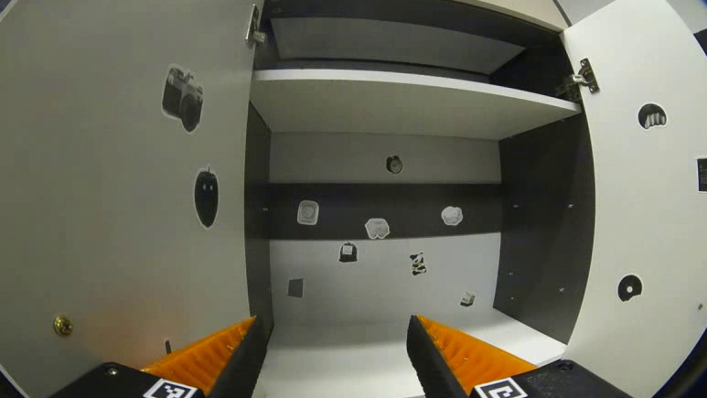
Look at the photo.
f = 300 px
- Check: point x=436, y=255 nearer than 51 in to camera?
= yes
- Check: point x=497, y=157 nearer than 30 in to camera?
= yes
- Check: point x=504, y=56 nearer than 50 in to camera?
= yes
